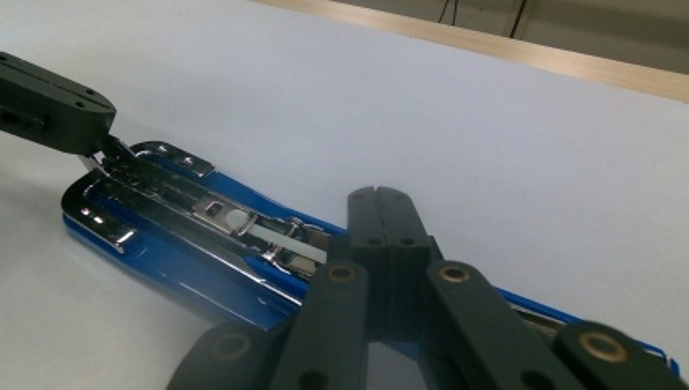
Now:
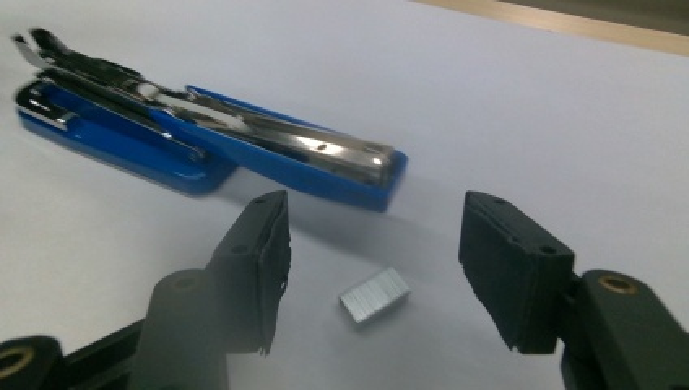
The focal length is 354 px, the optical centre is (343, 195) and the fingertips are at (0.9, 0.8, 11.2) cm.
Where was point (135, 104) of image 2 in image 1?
[221, 238]
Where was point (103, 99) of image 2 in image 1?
[176, 225]
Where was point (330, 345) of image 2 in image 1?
out of view
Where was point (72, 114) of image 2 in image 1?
[128, 229]
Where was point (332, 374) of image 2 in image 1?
out of view
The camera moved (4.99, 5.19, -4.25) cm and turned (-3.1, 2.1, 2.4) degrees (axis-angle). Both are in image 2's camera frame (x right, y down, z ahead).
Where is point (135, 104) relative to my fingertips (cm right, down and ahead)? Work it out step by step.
Match in image 1: (221, 238)
Lens distortion: small
Without the rotation = (221, 238) rotated by (3.1, -2.1, -2.4) degrees = (209, 224)
Shift in y = 224 − 104 = 120 px
Pixels from centre = 224 − 195 = 29 px
Depth = (focal length × move down − pixels from centre × move ahead) / shift = (354 × 5.19 − 29 × (-4.25)) / 120 = (1837.26 − (-123.25)) / 120 = 1960.51 / 120 = 16.3 cm
Right of the camera = (x − centre x) × depth / focal length = (135 − 343) × 16.3 / 354 = -9.6 cm
Down from the camera = (y − centre y) × depth / focal length = (104 − 195) × 16.3 / 354 = -4.2 cm
From the fingertips = (right, down, depth) − fingertips = (-9.6, -4.2, 16.3) − (0.9, 0.8, 11.2) = (-10.5, -5.0, 5.1) cm
Between the fingers? no
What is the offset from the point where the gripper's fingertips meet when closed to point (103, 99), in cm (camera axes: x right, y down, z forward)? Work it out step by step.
Match in image 1: (176, 225)
Lens distortion: small
Without the rotation = (176, 225) rotated by (3.1, -2.1, -2.4) degrees = (162, 213)
Shift in y = 213 − 99 = 114 px
Pixels from centre = 213 − 195 = 18 px
Depth = (focal length × move down − pixels from centre × move ahead) / shift = (354 × 5.19 − 18 × (-4.25)) / 114 = (1837.26 − (-76.5)) / 114 = 1913.76 / 114 = 16.8 cm
Right of the camera = (x − centre x) × depth / focal length = (103 − 343) × 16.8 / 354 = -11.4 cm
Down from the camera = (y − centre y) × depth / focal length = (99 − 195) × 16.8 / 354 = -4.6 cm
From the fingertips = (right, down, depth) − fingertips = (-11.4, -4.6, 16.8) − (0.9, 0.8, 11.2) = (-12.3, -5.4, 5.6) cm
Between the fingers? no
